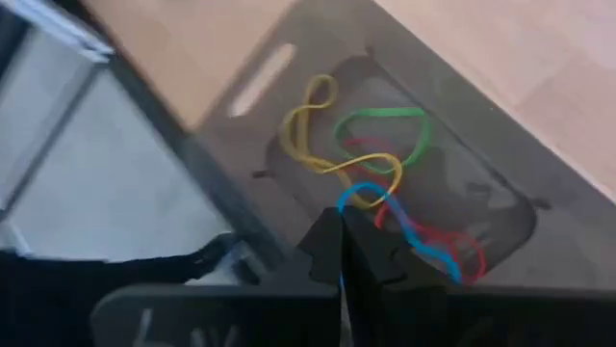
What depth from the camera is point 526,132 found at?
0.634 feet

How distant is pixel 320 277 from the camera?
0.199ft

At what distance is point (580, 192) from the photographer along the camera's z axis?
0.607 ft

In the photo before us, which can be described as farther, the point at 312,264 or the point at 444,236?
the point at 444,236

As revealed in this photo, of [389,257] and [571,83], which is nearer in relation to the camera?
[389,257]

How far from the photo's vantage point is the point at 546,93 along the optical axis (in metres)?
0.189

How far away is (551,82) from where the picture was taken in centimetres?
18.8

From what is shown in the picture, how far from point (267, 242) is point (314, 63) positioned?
0.486 ft

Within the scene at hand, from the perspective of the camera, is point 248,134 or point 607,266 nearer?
point 607,266

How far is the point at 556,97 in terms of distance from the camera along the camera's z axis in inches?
7.38

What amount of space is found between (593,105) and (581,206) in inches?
2.36

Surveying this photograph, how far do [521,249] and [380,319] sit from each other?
0.594ft

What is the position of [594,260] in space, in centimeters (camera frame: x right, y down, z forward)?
(17.1, 5.3, 18.4)

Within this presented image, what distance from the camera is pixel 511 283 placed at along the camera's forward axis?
0.201m

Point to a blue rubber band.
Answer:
(414,236)

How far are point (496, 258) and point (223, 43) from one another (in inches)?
10.37

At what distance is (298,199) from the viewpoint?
0.247 m

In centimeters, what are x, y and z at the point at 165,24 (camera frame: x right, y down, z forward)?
(-13.0, -13.6, 28.6)
